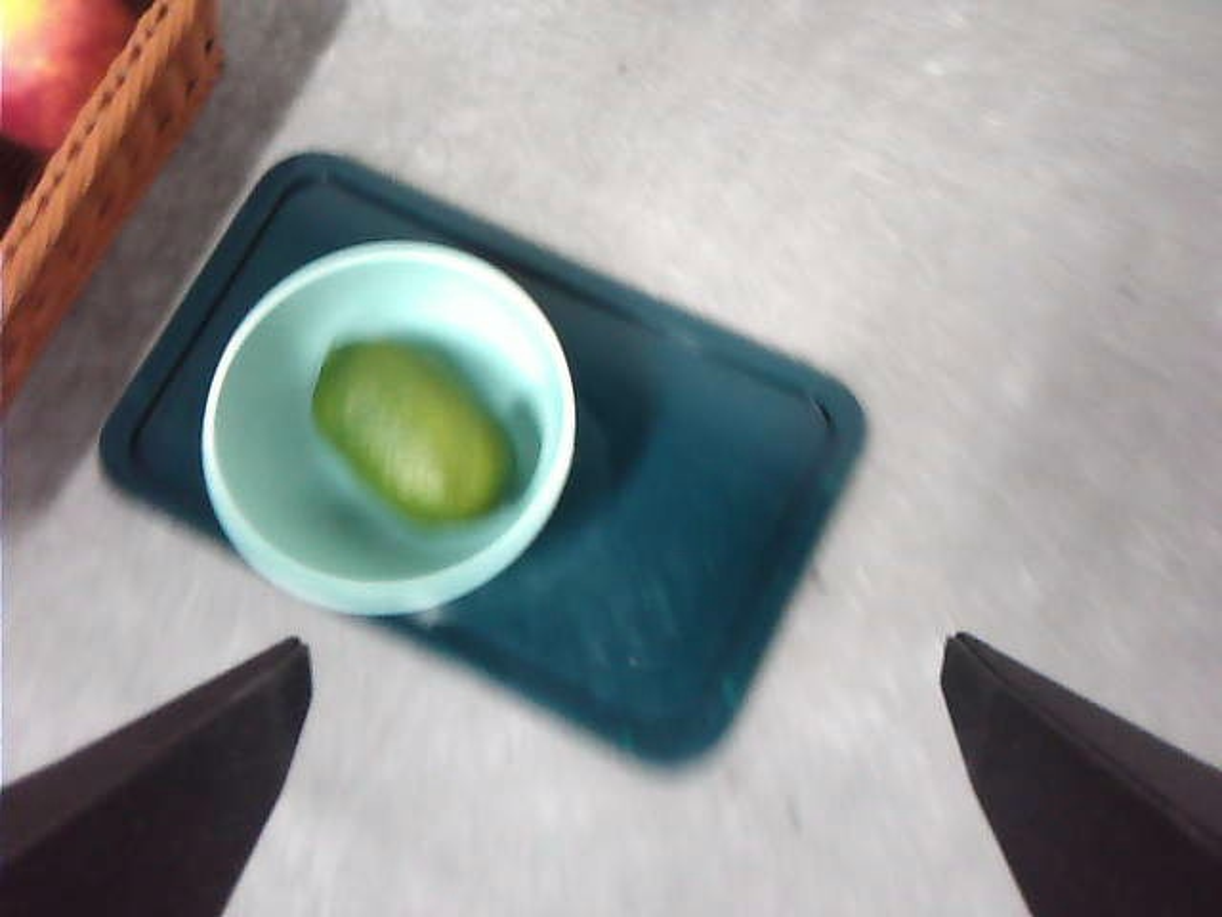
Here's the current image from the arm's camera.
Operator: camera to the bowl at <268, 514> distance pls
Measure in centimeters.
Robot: about 28.4 centimeters
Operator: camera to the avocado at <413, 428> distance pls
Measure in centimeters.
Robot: about 28.1 centimeters
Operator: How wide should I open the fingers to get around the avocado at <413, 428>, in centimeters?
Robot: about 4.6 centimeters
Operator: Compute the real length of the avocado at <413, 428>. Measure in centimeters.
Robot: about 7.9 centimeters
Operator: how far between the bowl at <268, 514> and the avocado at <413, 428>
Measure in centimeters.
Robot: about 5.6 centimeters
